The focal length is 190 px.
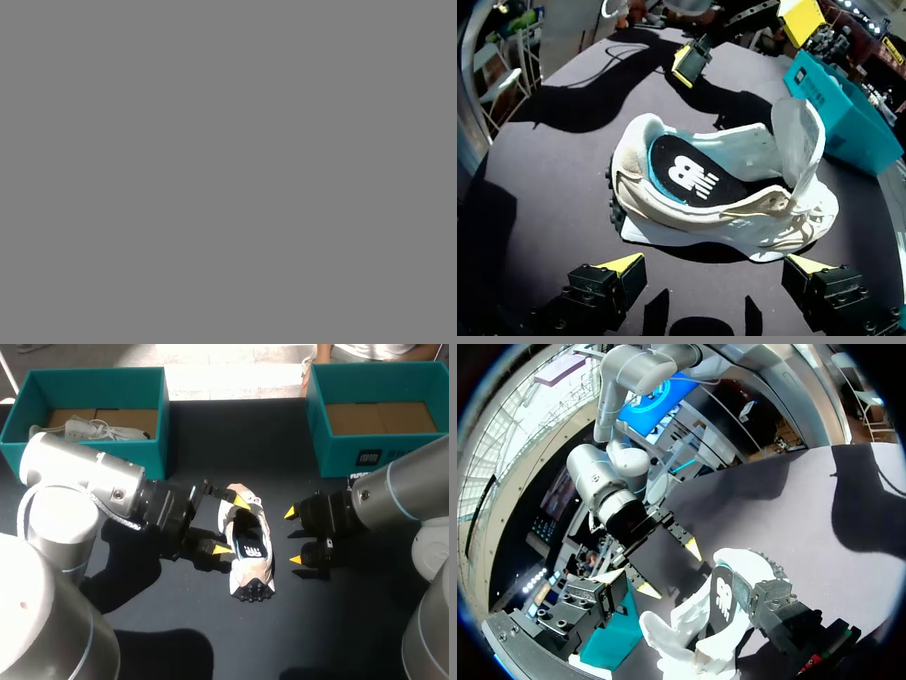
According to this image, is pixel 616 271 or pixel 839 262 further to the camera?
pixel 839 262

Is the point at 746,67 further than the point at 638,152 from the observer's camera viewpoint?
Yes

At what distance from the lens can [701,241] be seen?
7.27 inches

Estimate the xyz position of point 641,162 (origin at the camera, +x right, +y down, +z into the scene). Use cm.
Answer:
(-2.7, -0.4, 13.0)

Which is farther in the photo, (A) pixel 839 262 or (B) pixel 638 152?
(A) pixel 839 262

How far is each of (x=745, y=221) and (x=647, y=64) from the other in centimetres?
43.7

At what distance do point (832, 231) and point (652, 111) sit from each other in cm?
37.1

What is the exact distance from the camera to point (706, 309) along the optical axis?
16.0cm

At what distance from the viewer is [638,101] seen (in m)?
0.331

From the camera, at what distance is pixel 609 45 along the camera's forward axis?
490 millimetres

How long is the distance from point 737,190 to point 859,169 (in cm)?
46.3

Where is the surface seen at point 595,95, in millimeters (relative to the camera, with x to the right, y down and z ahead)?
(-168, -140, 327)

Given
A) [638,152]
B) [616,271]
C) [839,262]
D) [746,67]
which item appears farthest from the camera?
[746,67]

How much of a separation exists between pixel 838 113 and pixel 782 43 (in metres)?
2.707

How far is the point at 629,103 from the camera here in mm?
325

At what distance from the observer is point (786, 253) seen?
19.2cm

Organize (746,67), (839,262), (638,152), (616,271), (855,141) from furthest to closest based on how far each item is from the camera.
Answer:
(746,67) > (855,141) > (839,262) > (638,152) > (616,271)

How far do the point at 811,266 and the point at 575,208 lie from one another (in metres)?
0.231

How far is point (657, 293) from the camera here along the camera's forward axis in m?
0.164

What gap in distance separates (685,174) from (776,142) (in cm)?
9.2

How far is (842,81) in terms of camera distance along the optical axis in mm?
487

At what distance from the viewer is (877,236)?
246 millimetres

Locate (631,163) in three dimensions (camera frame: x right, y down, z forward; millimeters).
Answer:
(-34, -3, 130)
